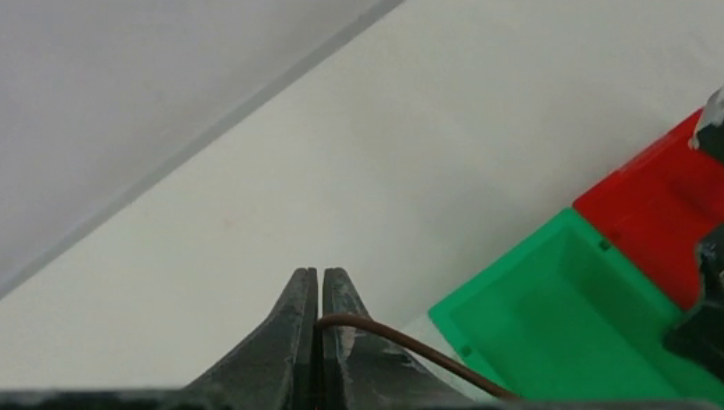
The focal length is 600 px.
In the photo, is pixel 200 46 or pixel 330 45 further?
pixel 330 45

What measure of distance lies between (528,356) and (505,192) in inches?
5.36

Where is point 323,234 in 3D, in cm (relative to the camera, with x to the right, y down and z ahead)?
(-3.4, 2.5, 51.4)

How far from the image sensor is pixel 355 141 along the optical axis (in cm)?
55.3

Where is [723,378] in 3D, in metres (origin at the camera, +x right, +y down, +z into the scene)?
(0.194, 0.094, 0.332)

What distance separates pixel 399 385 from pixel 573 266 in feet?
1.255

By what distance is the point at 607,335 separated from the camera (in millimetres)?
435

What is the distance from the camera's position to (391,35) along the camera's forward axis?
60.6cm

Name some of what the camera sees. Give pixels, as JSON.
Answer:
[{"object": "brown cable", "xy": [442, 360]}]

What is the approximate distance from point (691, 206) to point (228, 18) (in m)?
0.409

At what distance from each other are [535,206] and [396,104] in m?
0.160

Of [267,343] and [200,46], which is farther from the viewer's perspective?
[200,46]

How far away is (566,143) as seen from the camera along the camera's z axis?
1.683 feet

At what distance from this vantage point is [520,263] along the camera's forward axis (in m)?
0.401

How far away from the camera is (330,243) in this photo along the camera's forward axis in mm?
509

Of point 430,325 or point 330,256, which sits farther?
point 330,256

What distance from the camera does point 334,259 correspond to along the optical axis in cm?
50.2

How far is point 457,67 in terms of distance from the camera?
57.2cm
